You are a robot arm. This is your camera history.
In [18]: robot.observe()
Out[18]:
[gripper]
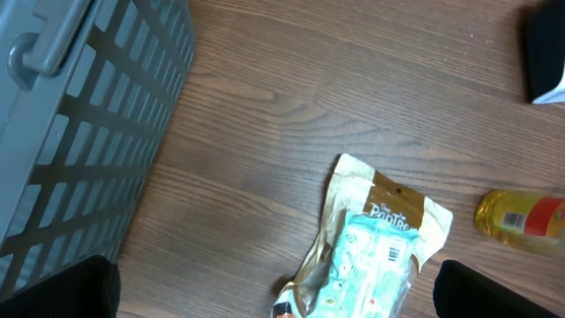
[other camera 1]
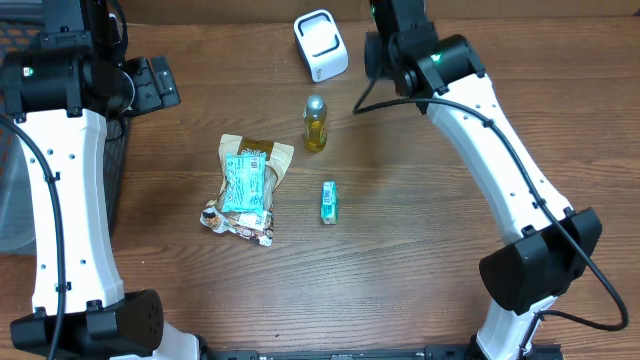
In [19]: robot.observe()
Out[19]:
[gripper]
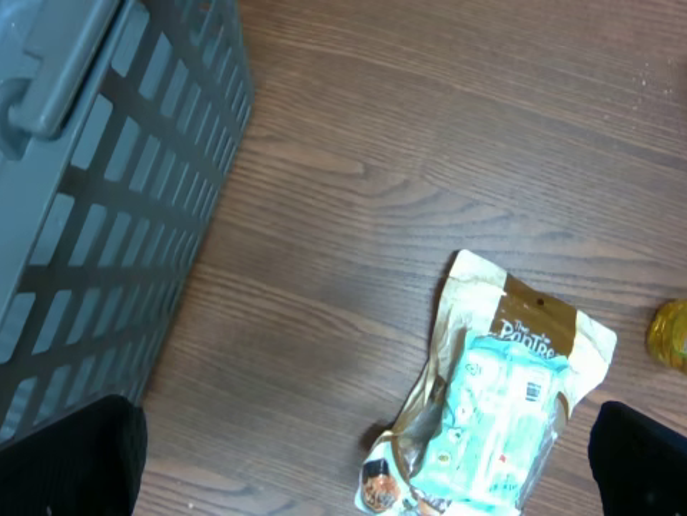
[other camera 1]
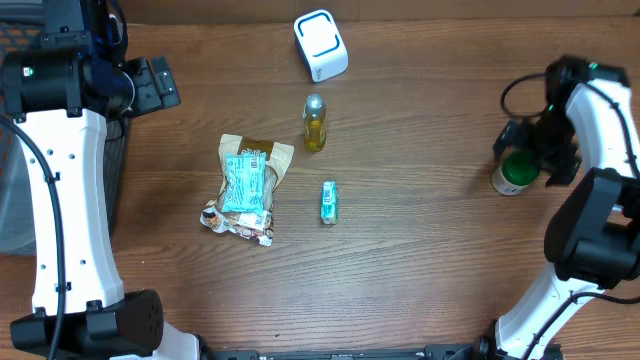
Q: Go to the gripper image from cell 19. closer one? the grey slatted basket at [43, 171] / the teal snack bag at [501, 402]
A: grey slatted basket
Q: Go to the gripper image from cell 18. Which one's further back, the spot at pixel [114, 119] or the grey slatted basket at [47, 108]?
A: spot at pixel [114, 119]
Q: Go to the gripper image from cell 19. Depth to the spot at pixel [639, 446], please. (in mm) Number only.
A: 78
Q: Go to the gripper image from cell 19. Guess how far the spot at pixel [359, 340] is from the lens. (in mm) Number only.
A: 391
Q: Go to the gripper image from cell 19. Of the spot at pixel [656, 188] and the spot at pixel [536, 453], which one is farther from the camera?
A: spot at pixel [656, 188]
